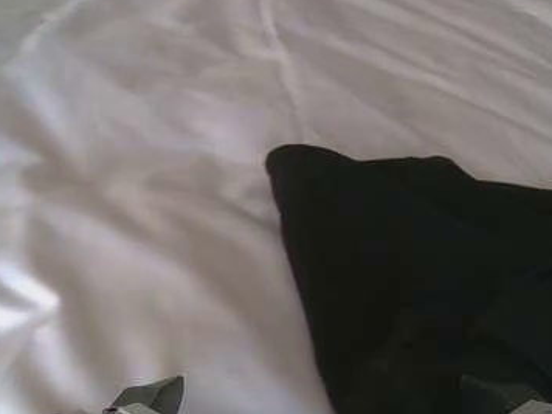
### Can the camera see the shirt right now?
yes

### For this image, determine the depth of point (253, 298). Measure in centimeters.
It's 26.8 cm away.

### What distance is point (219, 394) from the camera at in centimeters?
Depth: 22.1 cm.

